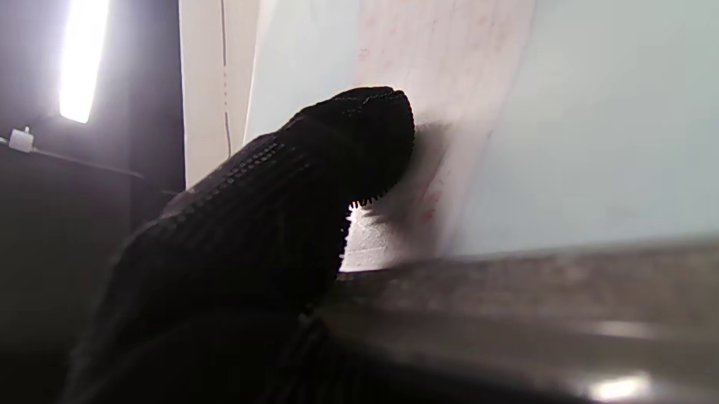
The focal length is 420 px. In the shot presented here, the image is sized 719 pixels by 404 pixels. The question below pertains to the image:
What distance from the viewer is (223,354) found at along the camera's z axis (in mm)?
57

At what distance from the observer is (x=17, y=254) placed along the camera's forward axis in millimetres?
1800

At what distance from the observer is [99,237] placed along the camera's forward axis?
6.443 ft

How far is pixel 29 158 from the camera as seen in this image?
189.1 centimetres

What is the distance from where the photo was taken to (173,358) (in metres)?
0.055

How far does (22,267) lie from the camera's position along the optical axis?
5.905 feet

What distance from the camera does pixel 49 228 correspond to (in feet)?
6.161

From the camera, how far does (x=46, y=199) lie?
1.894 meters

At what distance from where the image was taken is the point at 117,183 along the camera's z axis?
2.061 meters
